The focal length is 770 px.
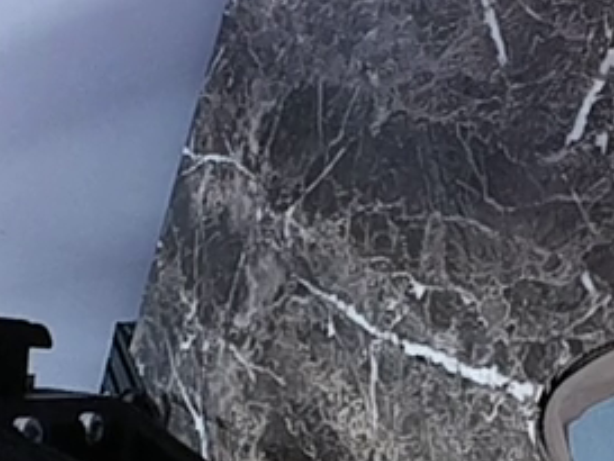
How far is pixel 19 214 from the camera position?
0.655 meters

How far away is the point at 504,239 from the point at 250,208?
24.0cm

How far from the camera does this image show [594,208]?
248mm

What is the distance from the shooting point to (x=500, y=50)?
305 mm

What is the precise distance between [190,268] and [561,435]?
1.388ft

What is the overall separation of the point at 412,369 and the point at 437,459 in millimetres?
41

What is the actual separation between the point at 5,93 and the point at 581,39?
500 mm

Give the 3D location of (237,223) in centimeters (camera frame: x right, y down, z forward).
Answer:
(-4.6, -0.5, 51.2)

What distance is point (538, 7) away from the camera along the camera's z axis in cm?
28.9

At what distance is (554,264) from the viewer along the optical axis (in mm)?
260

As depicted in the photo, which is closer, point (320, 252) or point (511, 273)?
point (511, 273)

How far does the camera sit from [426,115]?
1.133 feet

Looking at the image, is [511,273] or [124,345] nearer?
[511,273]

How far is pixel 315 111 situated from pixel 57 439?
12.63 inches

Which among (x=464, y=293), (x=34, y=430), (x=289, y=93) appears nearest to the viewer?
(x=34, y=430)

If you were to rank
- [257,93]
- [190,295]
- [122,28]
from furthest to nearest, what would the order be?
[122,28] > [190,295] > [257,93]

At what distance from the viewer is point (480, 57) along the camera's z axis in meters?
0.316

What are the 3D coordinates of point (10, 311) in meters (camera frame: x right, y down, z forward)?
(-0.279, 0.074, 0.686)

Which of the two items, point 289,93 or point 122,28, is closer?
point 289,93

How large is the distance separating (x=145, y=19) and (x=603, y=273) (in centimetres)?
50.2

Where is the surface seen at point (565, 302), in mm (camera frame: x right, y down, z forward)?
(88, 24, 252)

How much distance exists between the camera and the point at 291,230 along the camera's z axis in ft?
1.451

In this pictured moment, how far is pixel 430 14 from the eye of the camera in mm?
355
